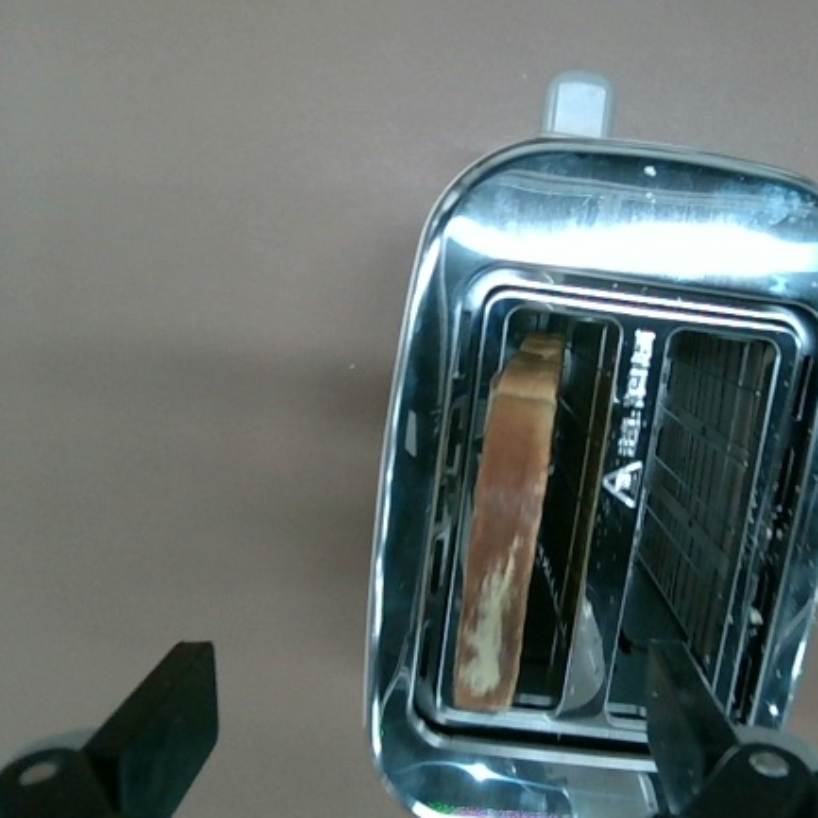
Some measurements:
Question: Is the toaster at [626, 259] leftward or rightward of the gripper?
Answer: right

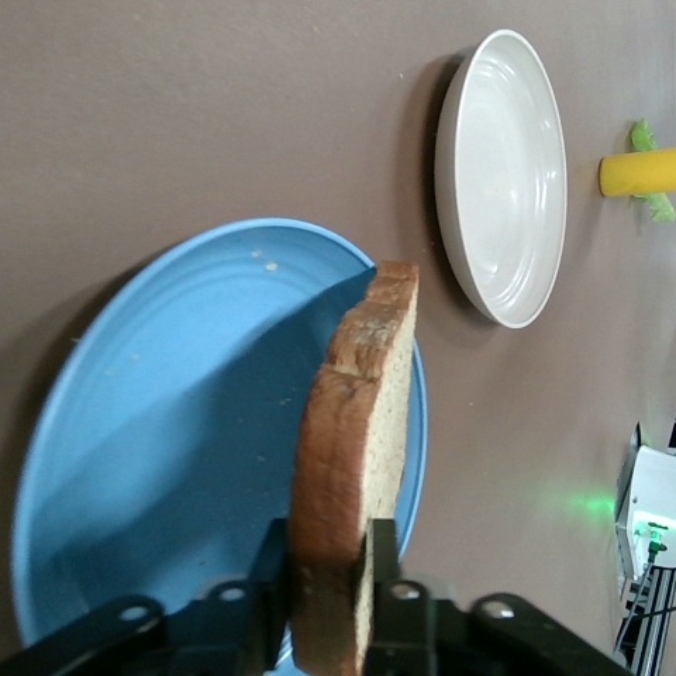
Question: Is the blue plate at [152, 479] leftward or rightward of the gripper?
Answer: left

